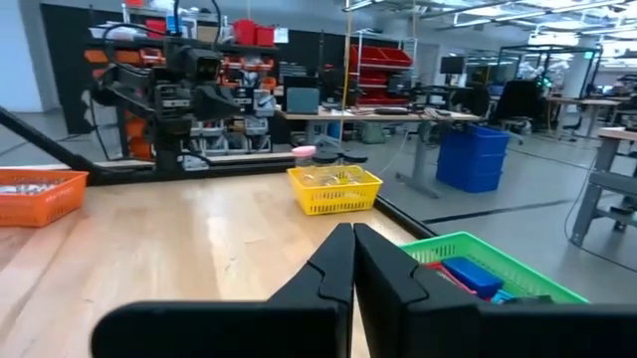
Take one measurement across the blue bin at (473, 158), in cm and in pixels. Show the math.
True size ≈ 54.4 cm
Edges: (440, 152), (501, 165)
Size in pixels = √((501 - 440)² + (165 - 152)²) = 62 px
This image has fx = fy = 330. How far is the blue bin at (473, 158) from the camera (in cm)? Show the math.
Depth = focal length × true size / size in pixels = 330 × 54.4 / 62 = 289.5 cm
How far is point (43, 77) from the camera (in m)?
3.480
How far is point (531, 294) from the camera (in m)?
0.319
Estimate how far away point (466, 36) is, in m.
4.101
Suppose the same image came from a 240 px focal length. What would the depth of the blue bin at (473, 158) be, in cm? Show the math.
Depth = focal length × true size / size in pixels = 240 × 54.4 / 62 = 210.6 cm
